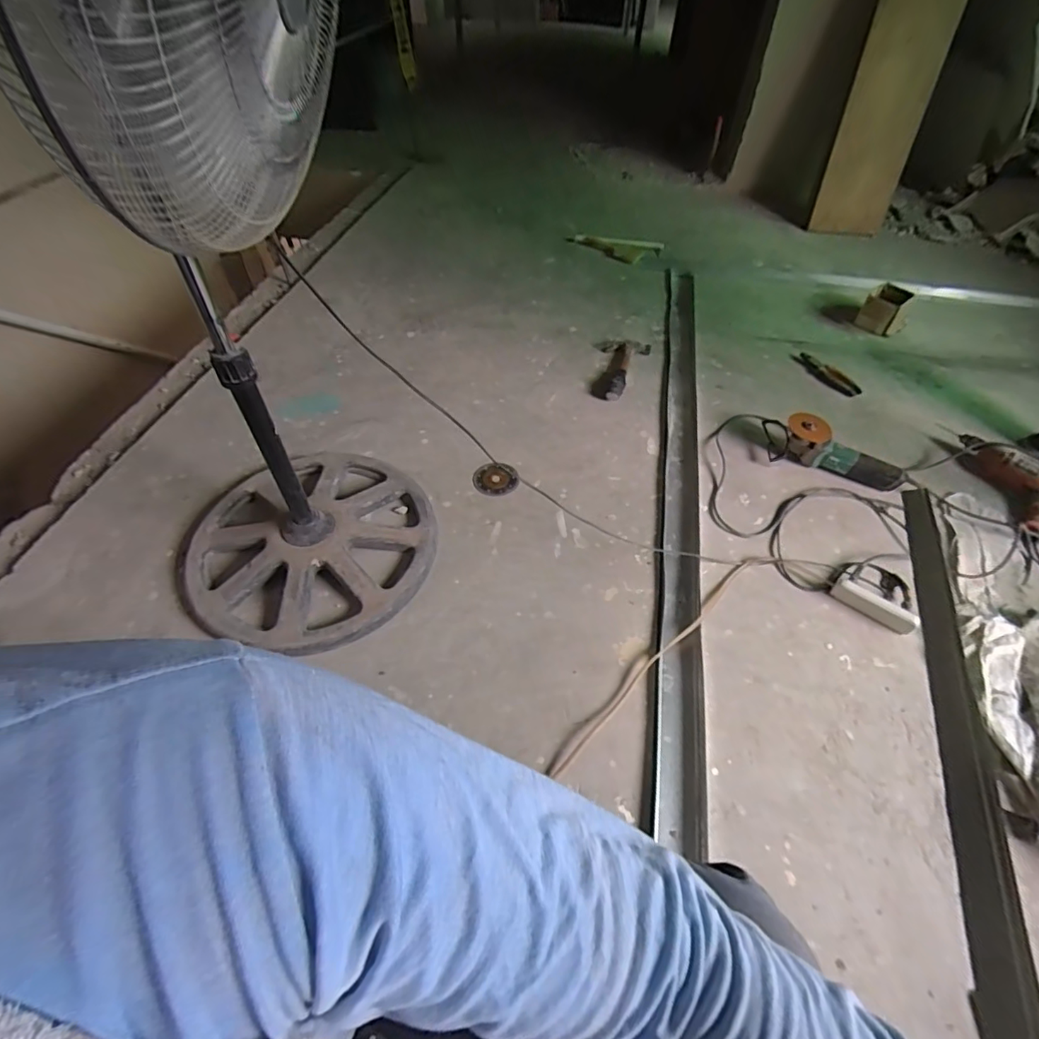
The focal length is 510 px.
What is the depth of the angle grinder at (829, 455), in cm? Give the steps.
Opposite edges: (781, 429), (903, 470)
Physical size ≈ 30.5 cm
Apparent size = √((903 − 781)² + (470 − 429)²) = 129 px
Depth = focal length × physical size / apparent size = 510 × 30.5 / 129 = 120.6 cm
